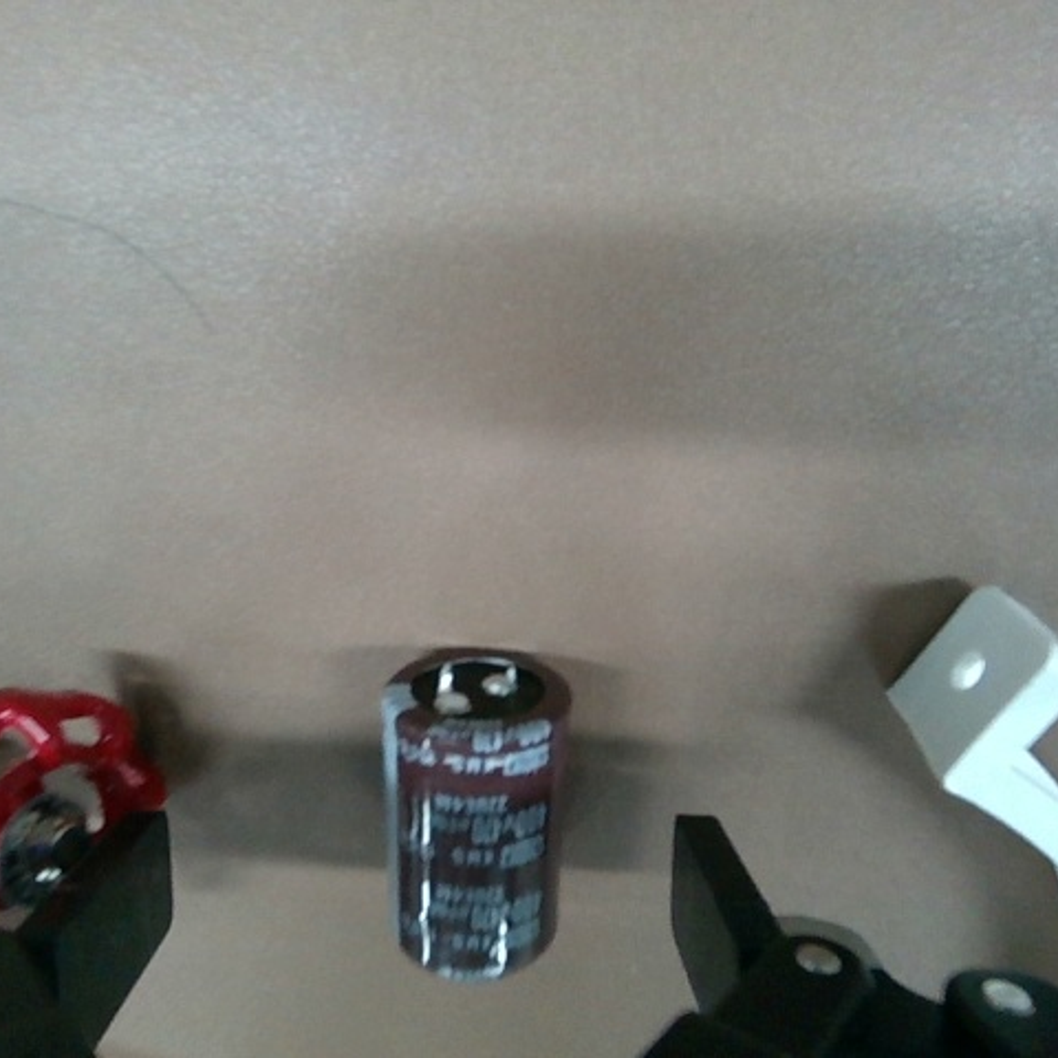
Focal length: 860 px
Q: Report the longest visible dimension of the dark brown cylindrical capacitor.
a) 5.2 centimeters b) 23.0 centimeters c) 48.5 centimeters d) 10.9 centimeters
A: a
Q: Do you know how wide the dark brown cylindrical capacitor is?
a) 2.6 centimeters b) 0.4 centimeters c) 0.7 centimeters d) 1.3 centimeters
A: a
